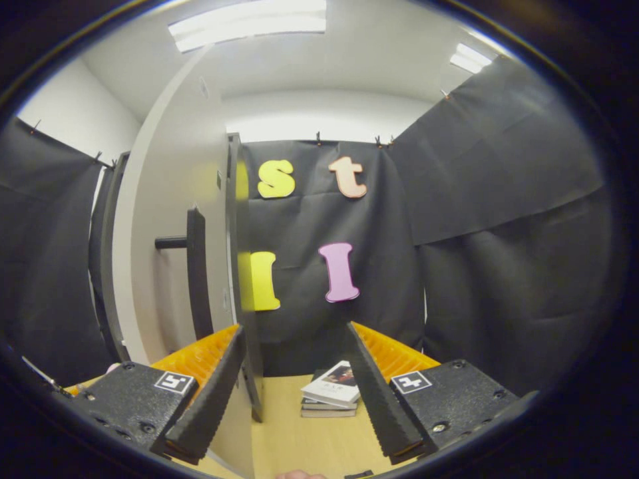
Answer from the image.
Of the point at (x=336, y=110) and the point at (x=295, y=333), the more remote from the camera is the point at (x=336, y=110).
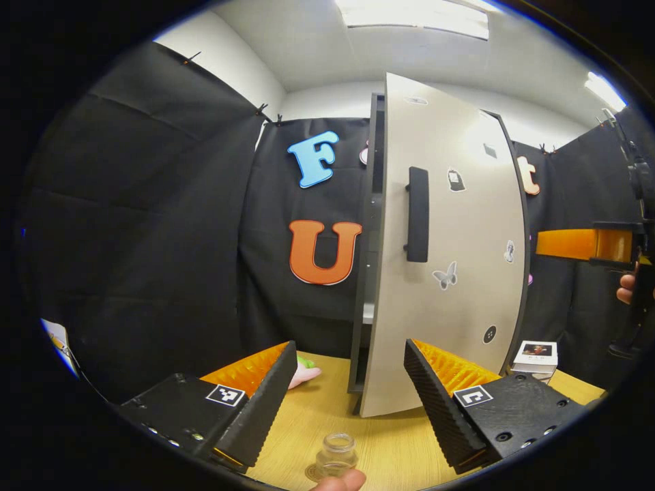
Of the point at (x=346, y=202) and the point at (x=353, y=104), the more remote from the camera is the point at (x=353, y=104).
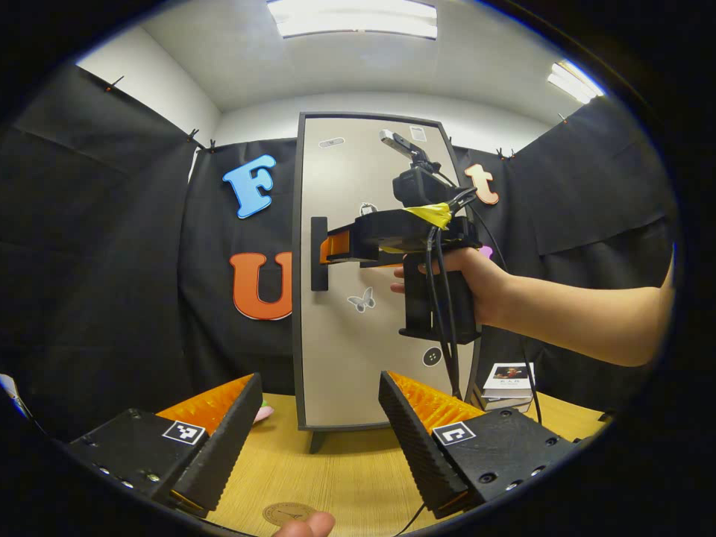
Of the tall beige cabinet door at (x=368, y=327) and the point at (x=269, y=302), the more remote from the camera is the point at (x=269, y=302).
